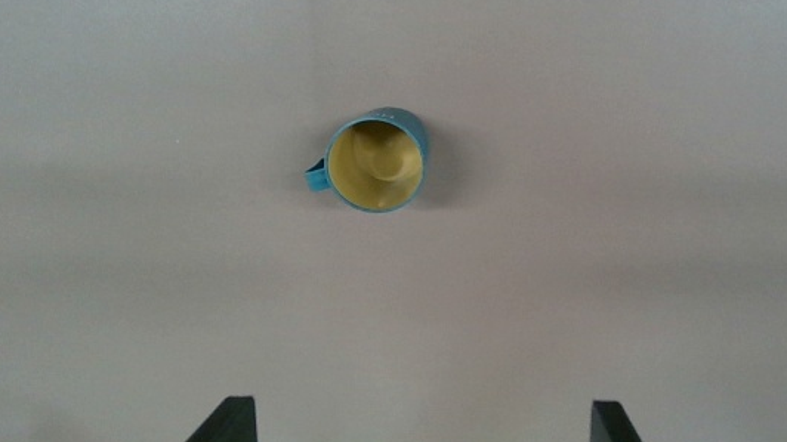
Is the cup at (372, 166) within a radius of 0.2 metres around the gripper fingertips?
No
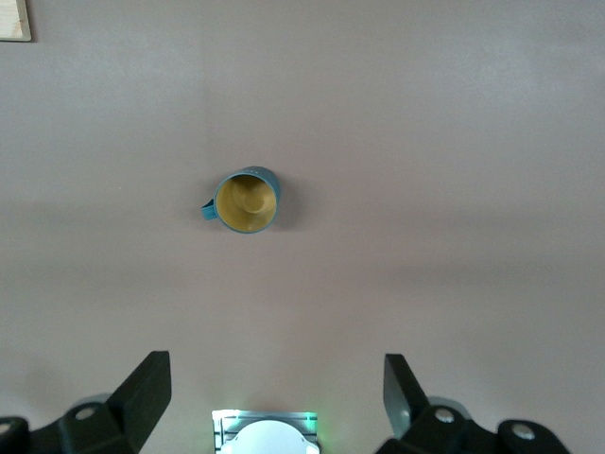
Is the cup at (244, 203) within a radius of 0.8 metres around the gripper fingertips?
Yes
